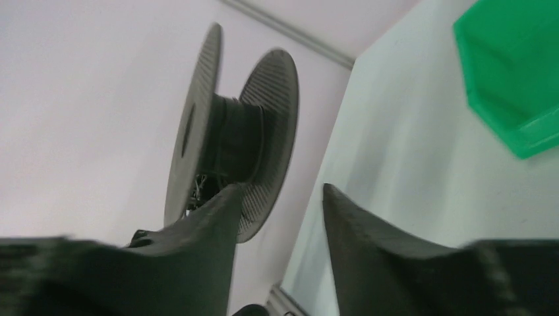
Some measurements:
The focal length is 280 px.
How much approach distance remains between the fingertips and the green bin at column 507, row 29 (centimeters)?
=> Around 23.7 centimeters forward.
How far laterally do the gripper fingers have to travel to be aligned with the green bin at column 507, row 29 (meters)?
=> My estimate is 0.257 meters right.
